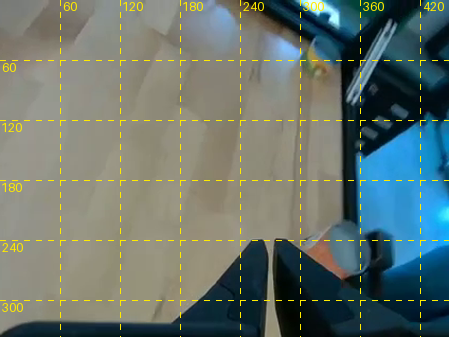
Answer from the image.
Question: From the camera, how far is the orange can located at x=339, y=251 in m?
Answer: 0.403 metres or so.

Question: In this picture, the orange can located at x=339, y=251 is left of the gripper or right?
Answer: My answer: right.

